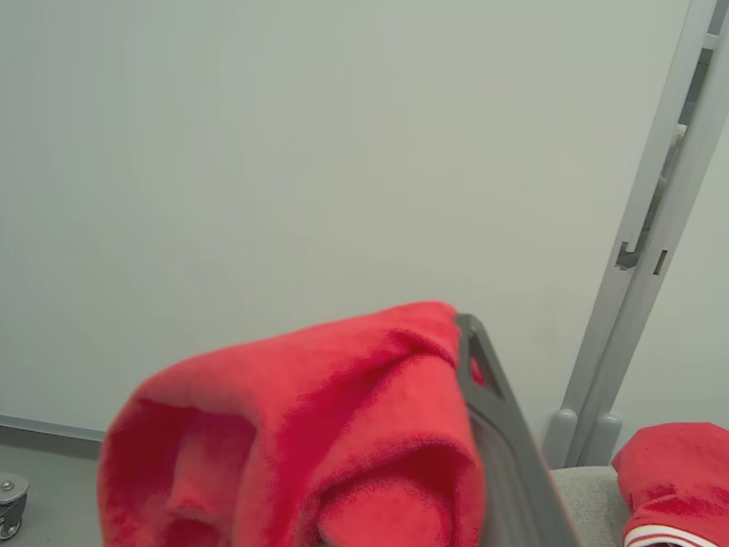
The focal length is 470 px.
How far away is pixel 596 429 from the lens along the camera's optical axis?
652 millimetres

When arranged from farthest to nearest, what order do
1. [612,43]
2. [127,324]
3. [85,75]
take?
[127,324] > [85,75] > [612,43]

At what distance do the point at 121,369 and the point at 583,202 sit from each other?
0.678 metres

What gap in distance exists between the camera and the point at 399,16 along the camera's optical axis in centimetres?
51.5

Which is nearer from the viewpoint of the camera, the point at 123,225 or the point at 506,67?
the point at 506,67

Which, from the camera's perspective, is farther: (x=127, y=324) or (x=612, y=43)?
(x=127, y=324)

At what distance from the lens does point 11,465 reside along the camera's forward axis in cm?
78.2

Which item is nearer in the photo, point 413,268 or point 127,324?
point 413,268

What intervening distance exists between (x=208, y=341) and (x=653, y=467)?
0.567 m

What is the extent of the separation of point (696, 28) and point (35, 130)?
2.548 feet

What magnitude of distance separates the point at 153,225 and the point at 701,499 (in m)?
0.636

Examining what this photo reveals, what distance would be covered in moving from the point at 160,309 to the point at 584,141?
59.1cm

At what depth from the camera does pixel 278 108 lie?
1.856ft

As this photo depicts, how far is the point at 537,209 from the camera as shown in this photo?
570mm

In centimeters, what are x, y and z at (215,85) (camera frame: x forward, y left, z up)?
(56.5, 16.7, 21.2)

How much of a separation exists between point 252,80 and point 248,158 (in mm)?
89

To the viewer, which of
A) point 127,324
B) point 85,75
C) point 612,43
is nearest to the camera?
point 612,43

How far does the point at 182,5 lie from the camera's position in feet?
1.760

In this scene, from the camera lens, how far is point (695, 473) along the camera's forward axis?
0.274m

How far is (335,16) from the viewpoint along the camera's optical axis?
1.712 ft

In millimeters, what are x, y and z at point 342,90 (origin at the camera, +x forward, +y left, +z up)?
(550, 23, 208)

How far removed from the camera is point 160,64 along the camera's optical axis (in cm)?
56.3

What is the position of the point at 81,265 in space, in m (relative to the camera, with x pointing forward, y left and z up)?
(0.666, 0.368, 0.010)
